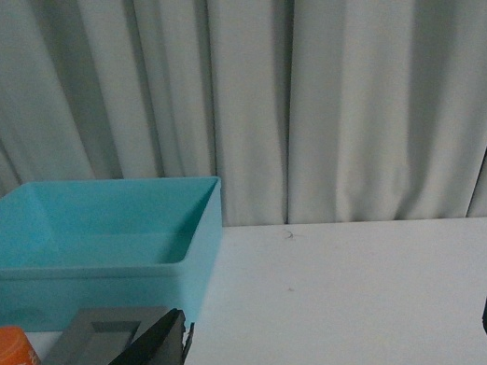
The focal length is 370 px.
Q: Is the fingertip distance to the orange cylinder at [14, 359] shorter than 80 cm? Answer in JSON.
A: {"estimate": true}
